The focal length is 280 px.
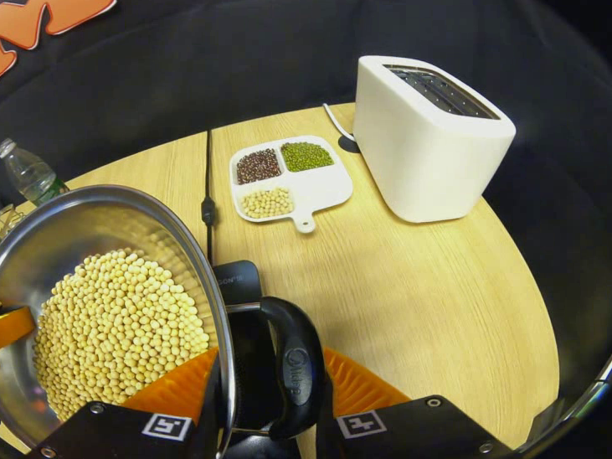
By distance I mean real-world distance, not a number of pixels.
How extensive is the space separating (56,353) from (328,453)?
237 millimetres

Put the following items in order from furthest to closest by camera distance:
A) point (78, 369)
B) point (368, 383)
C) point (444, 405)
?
point (78, 369), point (368, 383), point (444, 405)

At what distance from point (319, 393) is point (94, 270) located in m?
0.211

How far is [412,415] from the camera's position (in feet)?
0.215

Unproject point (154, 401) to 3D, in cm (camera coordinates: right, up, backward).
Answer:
(-5.3, -7.3, -7.2)

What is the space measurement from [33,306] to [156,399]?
215 millimetres

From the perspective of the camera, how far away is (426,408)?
0.068 metres

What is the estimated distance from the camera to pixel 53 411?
0.343 ft

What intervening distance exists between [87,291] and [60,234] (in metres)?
0.064

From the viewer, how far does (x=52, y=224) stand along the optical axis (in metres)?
0.158

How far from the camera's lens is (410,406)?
0.230 ft

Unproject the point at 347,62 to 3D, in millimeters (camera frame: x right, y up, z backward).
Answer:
(113, 418, -507)

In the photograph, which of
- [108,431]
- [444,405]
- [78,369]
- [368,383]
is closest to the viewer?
[108,431]

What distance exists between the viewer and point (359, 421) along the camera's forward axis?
6.5cm

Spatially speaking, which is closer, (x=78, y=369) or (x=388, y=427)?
(x=388, y=427)

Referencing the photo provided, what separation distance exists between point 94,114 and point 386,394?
739mm

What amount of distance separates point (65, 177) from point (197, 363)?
805 mm

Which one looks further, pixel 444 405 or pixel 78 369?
pixel 78 369

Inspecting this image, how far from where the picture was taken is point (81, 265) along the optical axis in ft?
0.607

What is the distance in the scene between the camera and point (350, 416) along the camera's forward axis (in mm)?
68

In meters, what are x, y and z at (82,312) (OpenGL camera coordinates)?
(-0.178, -0.074, -0.159)

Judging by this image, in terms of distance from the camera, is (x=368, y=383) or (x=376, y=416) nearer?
(x=376, y=416)

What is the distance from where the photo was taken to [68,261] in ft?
0.586
